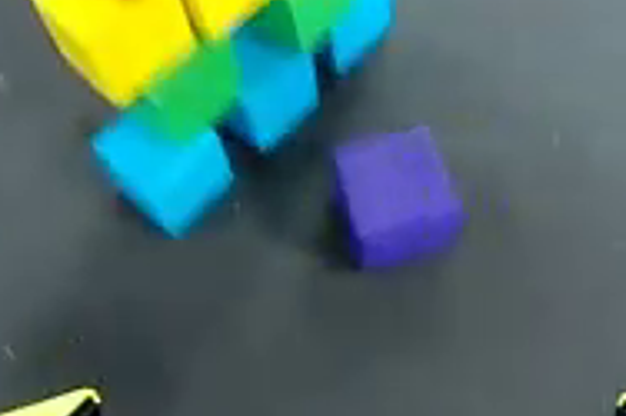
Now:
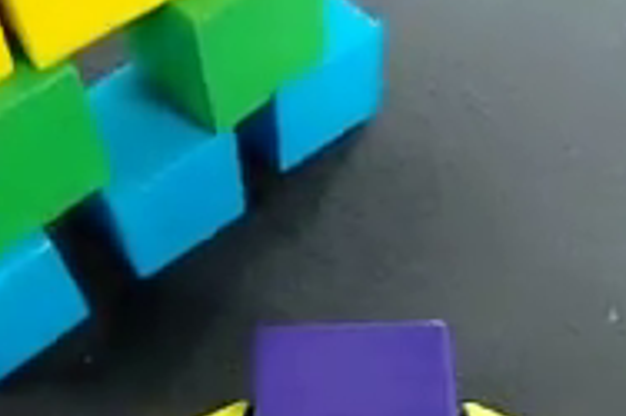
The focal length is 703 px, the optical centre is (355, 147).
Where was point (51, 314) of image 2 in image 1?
[214, 179]
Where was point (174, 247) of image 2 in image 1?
[279, 127]
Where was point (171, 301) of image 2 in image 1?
[281, 162]
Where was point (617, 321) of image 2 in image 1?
[560, 142]
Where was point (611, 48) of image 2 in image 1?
out of view
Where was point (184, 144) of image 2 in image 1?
[282, 64]
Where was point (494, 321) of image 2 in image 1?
[481, 149]
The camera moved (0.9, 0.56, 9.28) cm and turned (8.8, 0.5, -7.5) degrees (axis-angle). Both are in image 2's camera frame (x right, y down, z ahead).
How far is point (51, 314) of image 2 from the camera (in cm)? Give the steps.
Match in image 1: (214, 179)
Lens distortion: too large to triangulate
Estimated depth ~ 12.8 cm
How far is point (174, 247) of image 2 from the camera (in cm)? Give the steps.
Match in image 1: (279, 127)
Lens distortion: small
With the camera's turn undone = (279, 127) rotated by (-8.8, -0.5, 7.5) degrees = (268, 225)
Disparity in x = 268 - 174 = 94 px
Pixels from centre = 268 - 355 = -87 px
Depth = (focal length * move right - pixels from centre * move ahead) / disparity = (703 * 0.9 - (-87) * 9.28) / 94 = (632.7 - (-807.36)) / 94 = 1440.06 / 94 = 15.3 cm
